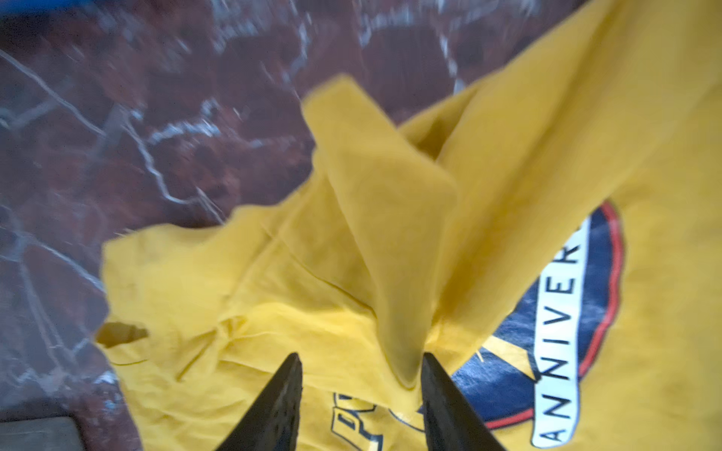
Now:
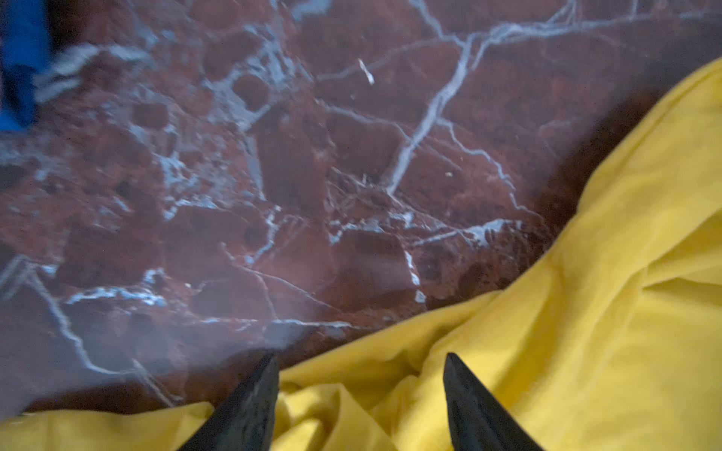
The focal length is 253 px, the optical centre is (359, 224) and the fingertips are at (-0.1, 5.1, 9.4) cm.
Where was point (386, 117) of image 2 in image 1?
out of view
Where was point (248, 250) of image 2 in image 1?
[284, 68]
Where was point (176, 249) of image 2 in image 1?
[226, 78]
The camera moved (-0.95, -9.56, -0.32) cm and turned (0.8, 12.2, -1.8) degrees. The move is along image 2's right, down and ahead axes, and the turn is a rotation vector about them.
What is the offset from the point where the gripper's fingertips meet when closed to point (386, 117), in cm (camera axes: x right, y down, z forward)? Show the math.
In image 1: out of view, so can't triangulate
Depth by eye: about 12.9 cm
Right of the camera: about 1.4 cm
Down from the camera: about -5.1 cm
Offset = (right, down, depth) - fingertips = (1.4, -5.1, 12.9) - (-0.1, 5.1, 9.4) = (1.5, -10.2, 3.5) cm
If I closed now, would that point be between the fingertips? no
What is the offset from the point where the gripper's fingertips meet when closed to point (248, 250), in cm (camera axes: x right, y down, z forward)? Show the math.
In image 1: (284, 68)
Lens distortion: small
Without the rotation = (284, 68) rotated by (-0.8, -12.2, 1.8) degrees = (227, 56)
Parallax in y = 56 - 250 = -194 px
Pixels from centre = 56 - 224 = -168 px
Depth = (focal length * move down - pixels from centre * move ahead) / parallax = (253 * (-9.56) - (-168) * (-0.32)) / (-194) = (-2418.68 - 53.76) / (-194) = -2472.44 / (-194) = 12.7 cm
Right of the camera = (x - centre x) * depth / focal length = (248 - 359) * 12.7 / 253 = -5.6 cm
Down from the camera = (y - centre y) * depth / focal length = (250 - 224) * 12.7 / 253 = 1.3 cm
Offset = (right, down, depth) - fingertips = (-5.6, 1.3, 12.7) - (-0.1, 5.1, 9.4) = (-5.5, -3.8, 3.3) cm
If I closed now, would that point be between the fingertips? no
